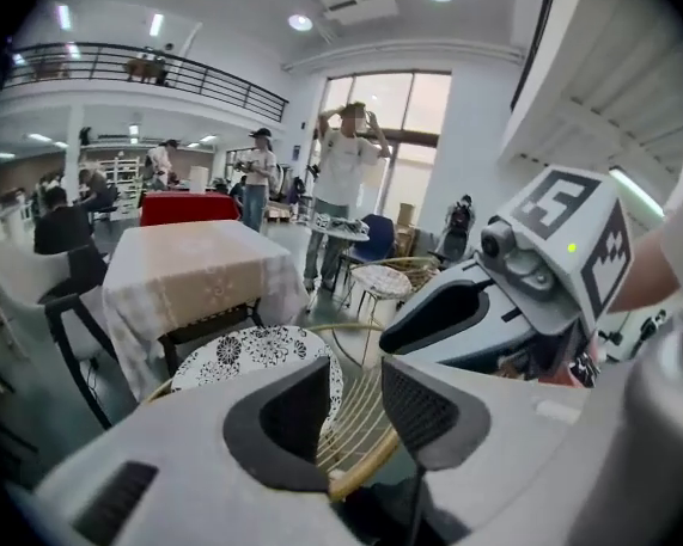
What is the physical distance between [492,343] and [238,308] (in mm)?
911

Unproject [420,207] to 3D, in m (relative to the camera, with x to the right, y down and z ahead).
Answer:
(1.565, -1.322, 3.274)

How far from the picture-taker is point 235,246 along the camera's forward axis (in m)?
0.663

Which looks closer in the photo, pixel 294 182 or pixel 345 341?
pixel 345 341

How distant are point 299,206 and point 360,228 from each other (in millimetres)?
4048

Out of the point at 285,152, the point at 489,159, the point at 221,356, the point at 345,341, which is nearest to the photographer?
the point at 221,356

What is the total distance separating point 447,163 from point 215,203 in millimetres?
3652

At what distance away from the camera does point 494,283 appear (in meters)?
0.109

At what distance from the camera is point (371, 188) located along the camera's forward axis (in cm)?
376.1

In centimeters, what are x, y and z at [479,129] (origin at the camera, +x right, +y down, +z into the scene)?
(248.1, -266.0, 222.2)

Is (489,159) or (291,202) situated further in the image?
(291,202)

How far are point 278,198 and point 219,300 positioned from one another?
4.941 metres

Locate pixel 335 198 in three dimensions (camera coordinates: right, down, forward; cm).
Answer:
(-5.6, -63.1, 146.7)

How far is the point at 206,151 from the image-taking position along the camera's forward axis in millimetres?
3828

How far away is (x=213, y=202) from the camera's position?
50.33 inches

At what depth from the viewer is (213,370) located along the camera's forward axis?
390 millimetres

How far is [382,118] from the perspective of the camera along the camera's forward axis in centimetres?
338.8

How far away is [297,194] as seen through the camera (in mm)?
4747

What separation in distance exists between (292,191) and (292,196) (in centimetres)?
13.5

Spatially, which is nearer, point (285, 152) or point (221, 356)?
point (221, 356)

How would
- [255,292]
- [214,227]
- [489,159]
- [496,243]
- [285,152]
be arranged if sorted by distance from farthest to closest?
[285,152] > [489,159] > [214,227] > [255,292] > [496,243]

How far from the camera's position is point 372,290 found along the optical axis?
977mm

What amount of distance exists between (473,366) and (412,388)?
0.176ft
